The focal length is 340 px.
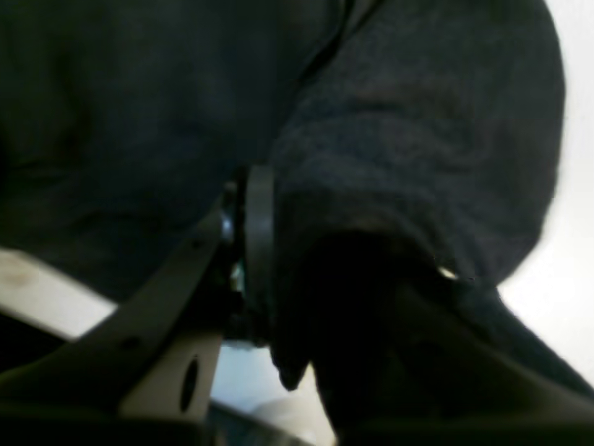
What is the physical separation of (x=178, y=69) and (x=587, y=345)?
239 millimetres

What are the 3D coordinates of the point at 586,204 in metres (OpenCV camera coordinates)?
(0.124, -0.008, 0.152)

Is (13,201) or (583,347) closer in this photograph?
(583,347)

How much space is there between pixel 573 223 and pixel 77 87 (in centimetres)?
27.1

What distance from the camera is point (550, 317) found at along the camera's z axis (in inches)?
6.41

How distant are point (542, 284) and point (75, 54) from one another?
0.282 metres

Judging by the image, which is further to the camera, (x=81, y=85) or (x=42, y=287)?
(x=42, y=287)

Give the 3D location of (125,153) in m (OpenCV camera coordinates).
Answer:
(-0.102, -0.041, 0.195)

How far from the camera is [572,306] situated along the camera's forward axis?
15.9 cm

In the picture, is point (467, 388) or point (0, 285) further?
point (0, 285)

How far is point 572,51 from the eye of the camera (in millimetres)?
146

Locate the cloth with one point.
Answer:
(413, 136)

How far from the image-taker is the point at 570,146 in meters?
0.150

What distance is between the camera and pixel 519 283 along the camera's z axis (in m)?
0.164

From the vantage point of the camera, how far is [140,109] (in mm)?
192

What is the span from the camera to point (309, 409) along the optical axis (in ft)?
0.697

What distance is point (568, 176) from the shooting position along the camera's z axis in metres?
0.152

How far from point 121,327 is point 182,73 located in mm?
156
